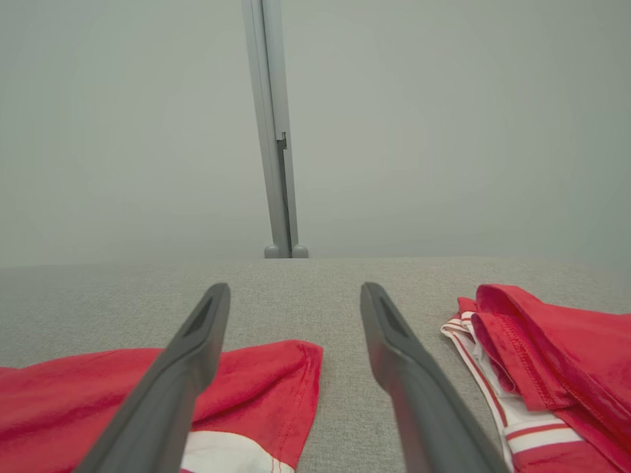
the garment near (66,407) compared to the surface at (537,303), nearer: garment near (66,407)
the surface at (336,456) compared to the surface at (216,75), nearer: surface at (336,456)
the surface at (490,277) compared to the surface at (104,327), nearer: surface at (104,327)
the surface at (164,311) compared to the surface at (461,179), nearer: surface at (164,311)
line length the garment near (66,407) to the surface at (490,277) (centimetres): 42.9
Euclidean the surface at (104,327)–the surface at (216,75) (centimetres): 55.8
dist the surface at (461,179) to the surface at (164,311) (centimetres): 64.1
